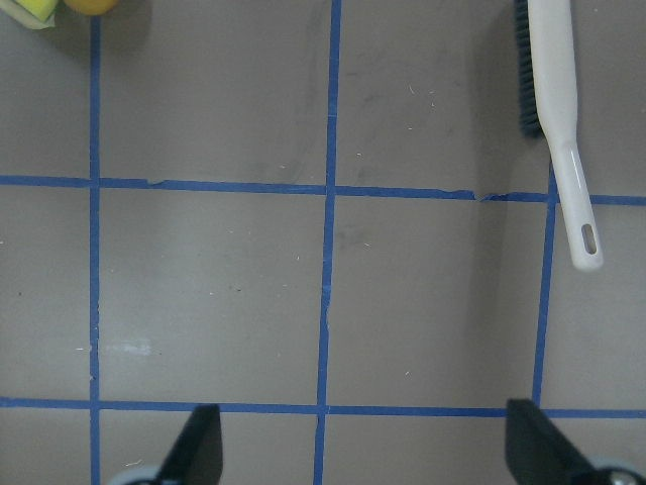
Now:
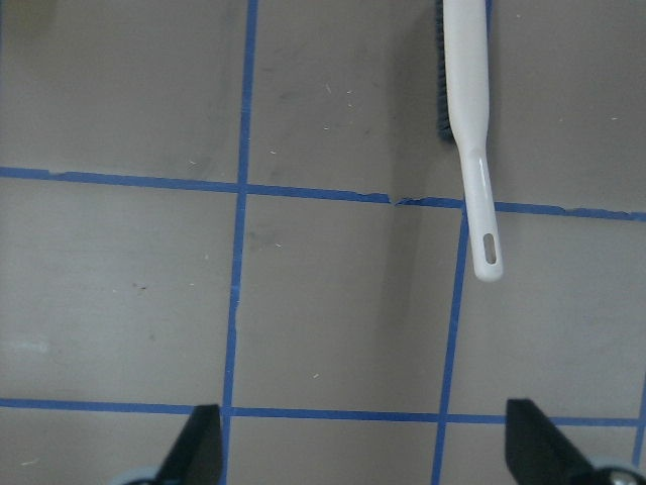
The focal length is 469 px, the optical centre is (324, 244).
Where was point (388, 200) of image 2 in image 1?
[473, 197]
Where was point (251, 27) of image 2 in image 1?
[336, 35]
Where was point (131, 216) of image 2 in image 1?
[226, 221]
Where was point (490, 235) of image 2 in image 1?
[588, 226]
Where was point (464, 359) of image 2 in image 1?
[554, 352]
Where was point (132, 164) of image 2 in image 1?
[226, 171]
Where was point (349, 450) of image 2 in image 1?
[441, 446]
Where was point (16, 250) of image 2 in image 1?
[119, 257]
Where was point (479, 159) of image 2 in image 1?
[571, 151]
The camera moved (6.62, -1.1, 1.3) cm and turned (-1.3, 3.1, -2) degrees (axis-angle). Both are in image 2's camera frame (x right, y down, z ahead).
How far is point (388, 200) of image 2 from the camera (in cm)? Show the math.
Same point in image 1: (473, 197)
Lens distortion: small
With the camera's turn undone = (473, 197) rotated by (1.3, -3.1, 2) degrees = (448, 192)
Parallax in x = 448 − 388 = 60 px
Pixels from centre = 448 − 324 = 124 px
Depth = (focal length × move right − pixels from centre × move ahead) / parallax = (469 × 6.62 − 124 × 1.3) / 60 = (3104.78 − 161.2) / 60 = 2943.58 / 60 = 49.1 cm
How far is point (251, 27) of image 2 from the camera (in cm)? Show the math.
Same point in image 1: (336, 35)
Lens distortion: small
With the camera's turn undone = (336, 35) rotated by (1.3, -3.1, 2) degrees = (318, 22)
Parallax in x = 318 − 251 = 67 px
Pixels from centre = 318 − 324 = -6 px
Depth = (focal length × move right − pixels from centre × move ahead) / parallax = (469 × 6.62 − (-6) × 1.3) / 67 = (3104.78 − (-7.8)) / 67 = 3112.58 / 67 = 46.5 cm
